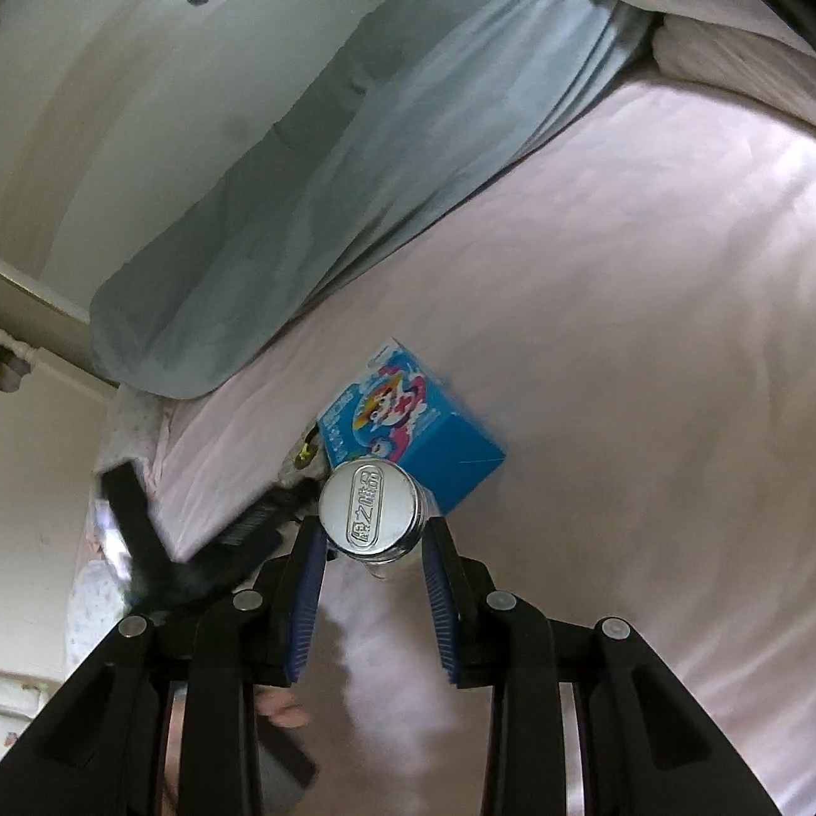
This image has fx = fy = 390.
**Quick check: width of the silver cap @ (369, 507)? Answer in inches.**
1.3 in.

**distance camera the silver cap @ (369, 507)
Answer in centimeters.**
11.5 cm.

